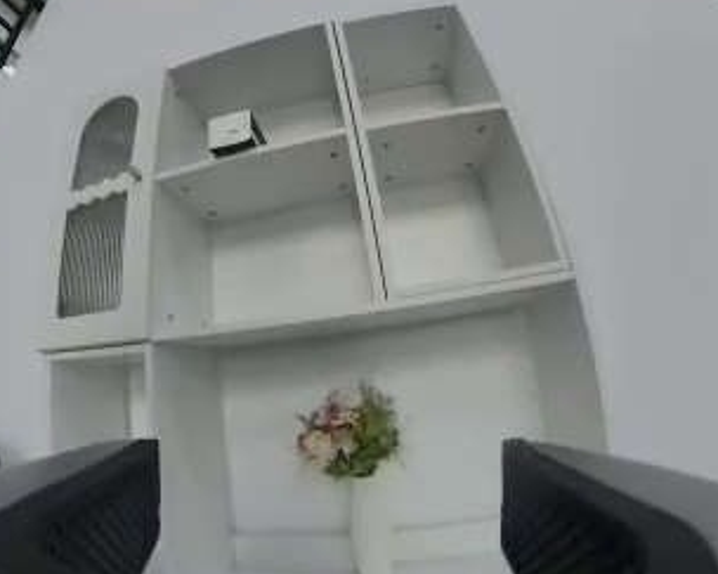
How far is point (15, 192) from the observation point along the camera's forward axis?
964 mm

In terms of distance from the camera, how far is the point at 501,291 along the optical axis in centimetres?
51.3

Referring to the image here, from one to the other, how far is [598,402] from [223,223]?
0.847m

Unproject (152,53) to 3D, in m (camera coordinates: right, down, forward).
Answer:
(-0.737, -0.856, 1.022)

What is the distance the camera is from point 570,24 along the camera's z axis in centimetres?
88.9

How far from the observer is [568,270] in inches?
19.80

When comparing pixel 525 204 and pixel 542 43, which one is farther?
pixel 542 43

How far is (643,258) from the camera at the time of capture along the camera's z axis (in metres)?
0.719

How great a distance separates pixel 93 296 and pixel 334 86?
75.4cm

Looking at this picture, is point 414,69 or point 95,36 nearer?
point 414,69

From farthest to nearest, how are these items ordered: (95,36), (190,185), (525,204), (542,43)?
(95,36), (542,43), (190,185), (525,204)

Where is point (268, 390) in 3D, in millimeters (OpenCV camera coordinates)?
(-195, 229, 747)

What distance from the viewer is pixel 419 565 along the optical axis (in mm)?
605

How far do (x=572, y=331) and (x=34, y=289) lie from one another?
1372 mm

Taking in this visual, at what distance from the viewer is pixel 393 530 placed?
25.82 inches

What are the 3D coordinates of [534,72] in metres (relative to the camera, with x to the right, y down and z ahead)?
(0.497, -0.583, 0.852)

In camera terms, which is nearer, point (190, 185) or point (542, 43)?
point (190, 185)

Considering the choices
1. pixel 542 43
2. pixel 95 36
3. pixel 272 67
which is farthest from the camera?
pixel 95 36

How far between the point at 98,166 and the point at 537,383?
104.0 centimetres

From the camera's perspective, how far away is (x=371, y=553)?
57.8 cm

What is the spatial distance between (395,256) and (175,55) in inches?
40.98

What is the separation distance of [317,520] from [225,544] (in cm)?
20.2

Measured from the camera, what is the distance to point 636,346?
68.2 centimetres
